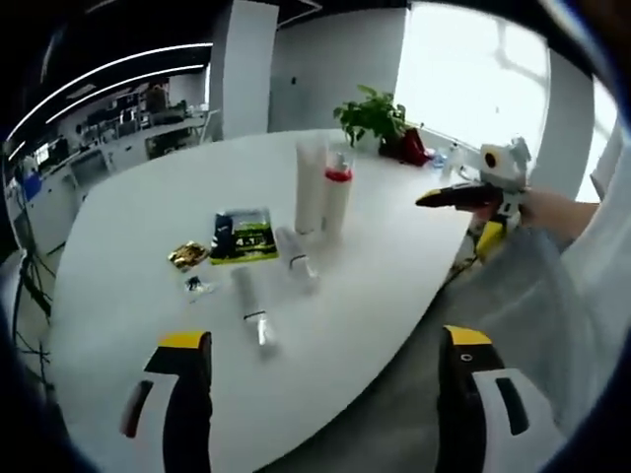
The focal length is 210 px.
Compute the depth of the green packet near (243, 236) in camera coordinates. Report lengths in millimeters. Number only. 372
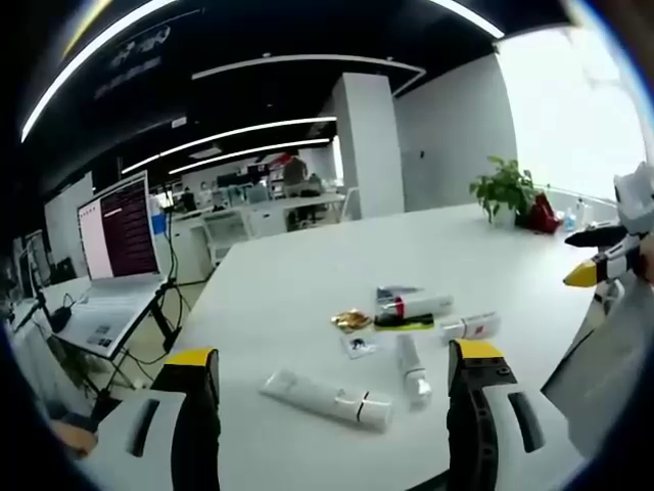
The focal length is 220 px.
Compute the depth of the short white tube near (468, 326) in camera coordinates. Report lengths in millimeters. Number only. 300
